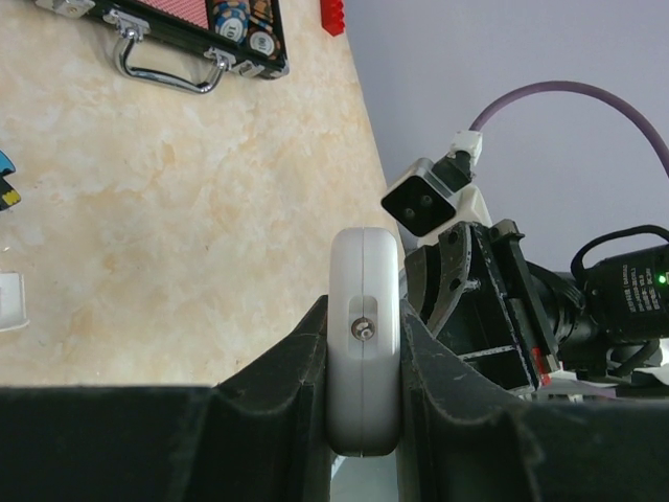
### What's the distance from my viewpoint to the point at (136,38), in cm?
Roughly 36.0 centimetres

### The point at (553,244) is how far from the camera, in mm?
Roughly 738 millimetres

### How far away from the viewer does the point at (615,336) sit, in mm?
Roughly 268 millimetres

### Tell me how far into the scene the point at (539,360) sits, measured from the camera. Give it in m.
Roughly 0.233 metres

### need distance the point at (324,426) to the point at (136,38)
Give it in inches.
Roughly 14.3 inches

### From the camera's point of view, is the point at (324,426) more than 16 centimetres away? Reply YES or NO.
NO

